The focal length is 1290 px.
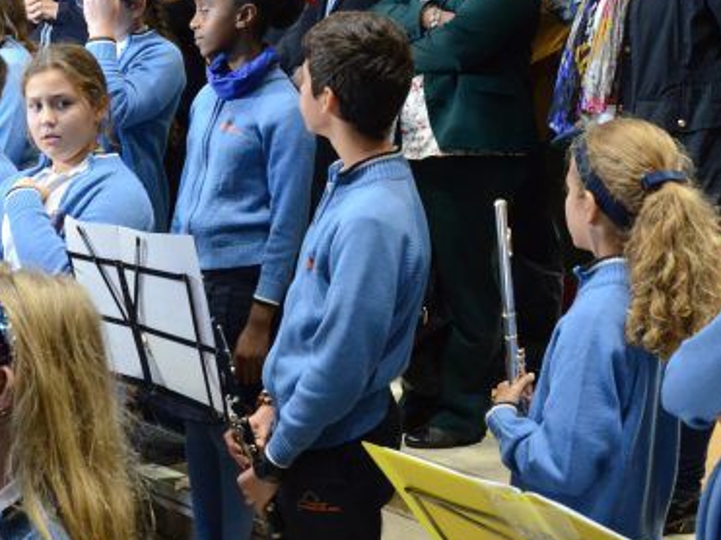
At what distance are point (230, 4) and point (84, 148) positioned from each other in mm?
491

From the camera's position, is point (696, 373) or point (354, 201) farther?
point (354, 201)

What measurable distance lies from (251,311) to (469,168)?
0.81m

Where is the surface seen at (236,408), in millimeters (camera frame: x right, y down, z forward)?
(-240, 267, 2480)

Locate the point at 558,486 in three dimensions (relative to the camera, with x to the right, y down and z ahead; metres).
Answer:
(0.29, 0.32, 1.97)

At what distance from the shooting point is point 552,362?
6.60 feet

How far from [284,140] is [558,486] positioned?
4.27ft

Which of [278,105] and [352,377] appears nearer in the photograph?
[352,377]

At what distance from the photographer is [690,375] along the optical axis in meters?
1.75

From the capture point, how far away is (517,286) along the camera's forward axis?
12.1 feet

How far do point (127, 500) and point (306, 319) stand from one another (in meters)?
0.73

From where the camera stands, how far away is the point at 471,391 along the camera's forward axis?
356 centimetres

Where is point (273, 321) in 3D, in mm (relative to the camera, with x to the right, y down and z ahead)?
(-207, 121, 3036)

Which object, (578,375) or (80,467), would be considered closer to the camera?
(80,467)

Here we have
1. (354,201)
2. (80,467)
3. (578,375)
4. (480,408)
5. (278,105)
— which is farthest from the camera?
(480,408)

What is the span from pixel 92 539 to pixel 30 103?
5.34 feet

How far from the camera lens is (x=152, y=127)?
11.9ft

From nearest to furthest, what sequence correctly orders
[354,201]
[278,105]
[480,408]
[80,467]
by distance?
[80,467], [354,201], [278,105], [480,408]

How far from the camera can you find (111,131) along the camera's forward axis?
3.38 meters

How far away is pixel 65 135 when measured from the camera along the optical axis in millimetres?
2980

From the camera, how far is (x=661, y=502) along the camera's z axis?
6.95 feet

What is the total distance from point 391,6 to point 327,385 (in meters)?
1.65

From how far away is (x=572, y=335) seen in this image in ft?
6.46
